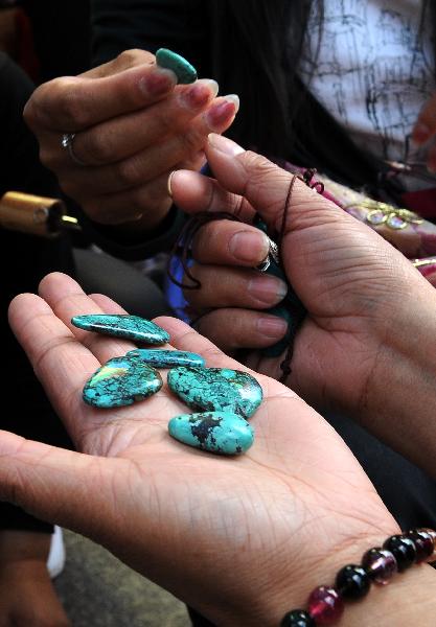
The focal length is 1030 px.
distance camera the spot at pixel [216, 245]
=> About 0.413 meters.
Is the spot at pixel [218, 286] less than 0.2 meters away from where the picture was taken? Return a boolean.
=> False
Which is further into the scene, the black bead at [402, 551] or the flat blue-green stone at [122, 327]?
=> The flat blue-green stone.
